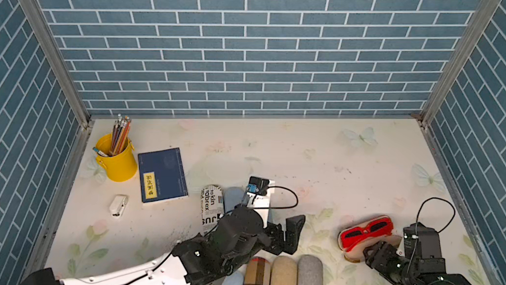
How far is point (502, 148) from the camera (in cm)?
91.2
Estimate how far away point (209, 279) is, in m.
0.57
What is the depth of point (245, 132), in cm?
120.1
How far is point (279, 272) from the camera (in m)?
0.86
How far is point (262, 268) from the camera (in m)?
0.87
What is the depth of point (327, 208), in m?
1.01
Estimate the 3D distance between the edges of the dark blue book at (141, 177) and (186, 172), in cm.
13.3
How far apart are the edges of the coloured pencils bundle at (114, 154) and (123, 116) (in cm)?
11.8
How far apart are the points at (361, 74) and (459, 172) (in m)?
0.42
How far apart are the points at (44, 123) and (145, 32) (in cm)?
39.4
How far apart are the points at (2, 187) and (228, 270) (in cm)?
60.0
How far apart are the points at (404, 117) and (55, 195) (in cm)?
118.6
